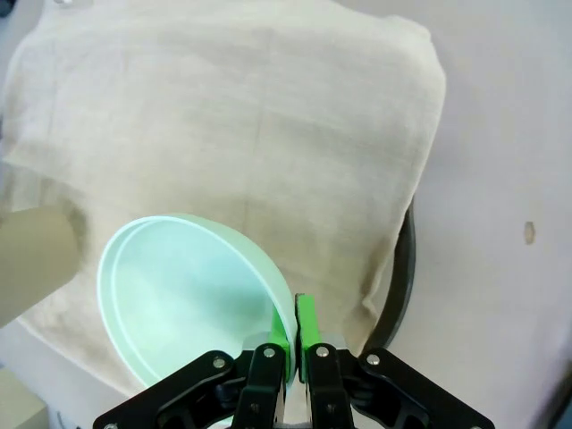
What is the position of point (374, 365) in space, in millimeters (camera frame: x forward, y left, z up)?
(97, -28, -47)

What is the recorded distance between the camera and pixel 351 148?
0.594 ft

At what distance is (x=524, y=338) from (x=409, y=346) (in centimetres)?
9.4

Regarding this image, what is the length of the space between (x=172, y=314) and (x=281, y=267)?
7.4cm

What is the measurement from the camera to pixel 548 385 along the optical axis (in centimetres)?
18.6

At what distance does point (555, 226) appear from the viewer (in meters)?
0.176

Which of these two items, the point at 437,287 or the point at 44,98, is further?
the point at 44,98

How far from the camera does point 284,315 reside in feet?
0.398

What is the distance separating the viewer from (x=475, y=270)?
0.192 metres

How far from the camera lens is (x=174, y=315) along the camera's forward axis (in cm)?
16.6

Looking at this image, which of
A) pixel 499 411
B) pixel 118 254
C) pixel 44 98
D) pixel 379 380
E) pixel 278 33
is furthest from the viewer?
pixel 44 98

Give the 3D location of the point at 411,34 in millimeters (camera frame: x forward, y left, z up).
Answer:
(181, -81, 125)

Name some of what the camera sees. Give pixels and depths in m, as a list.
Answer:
- mat (250, 116): 0.196 m
- bowl (182, 286): 0.162 m

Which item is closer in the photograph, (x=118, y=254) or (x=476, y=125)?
(x=118, y=254)

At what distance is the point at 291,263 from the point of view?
202mm

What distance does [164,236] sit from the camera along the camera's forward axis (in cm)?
15.2

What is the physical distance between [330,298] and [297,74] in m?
0.139

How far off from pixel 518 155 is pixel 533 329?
12.9cm
